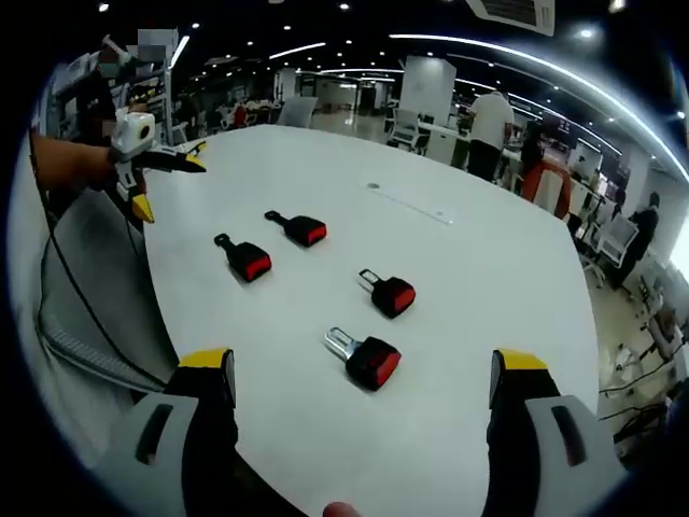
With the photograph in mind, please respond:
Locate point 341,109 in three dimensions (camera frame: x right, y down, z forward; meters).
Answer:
(-0.282, -5.031, 6.655)

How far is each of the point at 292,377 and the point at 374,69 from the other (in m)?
9.08

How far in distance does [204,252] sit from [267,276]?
16.3 centimetres

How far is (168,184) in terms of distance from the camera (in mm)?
691

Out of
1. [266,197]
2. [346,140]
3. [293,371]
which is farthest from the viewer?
[346,140]

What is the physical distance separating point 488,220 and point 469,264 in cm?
34.6

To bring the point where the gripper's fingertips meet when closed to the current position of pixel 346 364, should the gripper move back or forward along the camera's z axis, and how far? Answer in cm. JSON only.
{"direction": "forward", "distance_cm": 11.8}

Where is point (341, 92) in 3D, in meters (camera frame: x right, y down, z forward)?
(-0.292, -5.821, 6.574)

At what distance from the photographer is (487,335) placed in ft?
1.00

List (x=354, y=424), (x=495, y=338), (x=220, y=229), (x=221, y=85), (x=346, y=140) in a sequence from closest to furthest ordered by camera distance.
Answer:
(x=354, y=424) < (x=495, y=338) < (x=220, y=229) < (x=346, y=140) < (x=221, y=85)

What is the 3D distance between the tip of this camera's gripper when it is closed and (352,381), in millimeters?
141

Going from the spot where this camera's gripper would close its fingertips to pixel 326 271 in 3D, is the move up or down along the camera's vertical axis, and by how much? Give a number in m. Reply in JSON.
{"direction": "up", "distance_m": 0.035}

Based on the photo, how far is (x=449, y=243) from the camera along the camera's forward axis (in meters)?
0.52

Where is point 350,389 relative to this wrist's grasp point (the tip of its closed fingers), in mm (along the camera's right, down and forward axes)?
(-4, 91, 105)

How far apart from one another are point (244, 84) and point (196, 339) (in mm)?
7662

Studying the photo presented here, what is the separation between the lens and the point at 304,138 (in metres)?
1.38

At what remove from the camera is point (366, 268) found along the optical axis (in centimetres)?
40.8

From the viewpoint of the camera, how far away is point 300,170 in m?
0.81

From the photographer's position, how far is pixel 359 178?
809 millimetres

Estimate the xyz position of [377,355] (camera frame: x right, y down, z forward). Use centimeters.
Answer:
(3.1, 11.3, 24.0)

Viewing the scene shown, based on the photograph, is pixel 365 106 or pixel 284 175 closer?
pixel 284 175

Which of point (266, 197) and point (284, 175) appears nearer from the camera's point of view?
point (266, 197)

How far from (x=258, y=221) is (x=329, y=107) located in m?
7.83

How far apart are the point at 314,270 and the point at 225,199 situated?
406 mm

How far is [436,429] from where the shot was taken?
7.52 inches

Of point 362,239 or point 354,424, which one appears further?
point 362,239

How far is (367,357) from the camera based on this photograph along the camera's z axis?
0.24 meters
